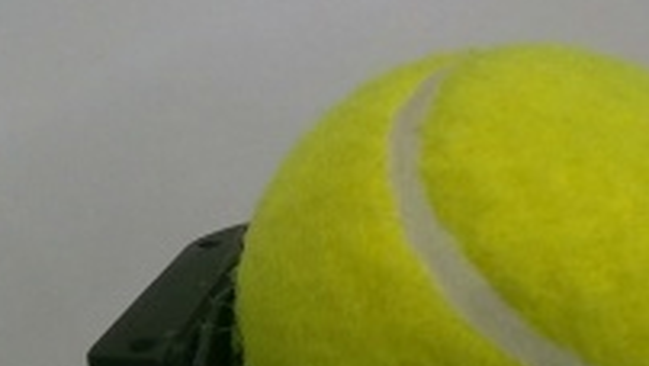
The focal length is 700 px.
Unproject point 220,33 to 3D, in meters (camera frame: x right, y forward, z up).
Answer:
(-0.036, 0.264, 0.052)

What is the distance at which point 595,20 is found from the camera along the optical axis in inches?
11.28

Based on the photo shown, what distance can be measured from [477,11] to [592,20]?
5.1 cm

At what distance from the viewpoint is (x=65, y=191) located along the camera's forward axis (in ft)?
0.77

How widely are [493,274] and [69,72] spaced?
228mm

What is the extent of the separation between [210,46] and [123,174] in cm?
5.7

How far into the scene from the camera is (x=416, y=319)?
5.0 cm

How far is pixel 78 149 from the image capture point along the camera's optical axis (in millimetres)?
241

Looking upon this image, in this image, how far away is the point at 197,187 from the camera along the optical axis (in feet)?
0.78

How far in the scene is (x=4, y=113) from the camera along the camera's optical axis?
0.24 m

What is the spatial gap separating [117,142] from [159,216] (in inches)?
1.15

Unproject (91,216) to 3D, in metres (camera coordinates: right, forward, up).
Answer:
(-0.072, 0.232, -0.011)

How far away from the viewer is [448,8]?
280mm

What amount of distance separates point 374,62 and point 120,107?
0.09 m

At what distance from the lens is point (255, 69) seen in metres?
0.26

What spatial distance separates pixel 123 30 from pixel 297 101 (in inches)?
2.50

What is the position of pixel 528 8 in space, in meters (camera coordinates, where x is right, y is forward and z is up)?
(0.084, 0.285, 0.071)

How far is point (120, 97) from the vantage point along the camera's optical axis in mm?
250

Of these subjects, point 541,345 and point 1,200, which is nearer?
point 541,345
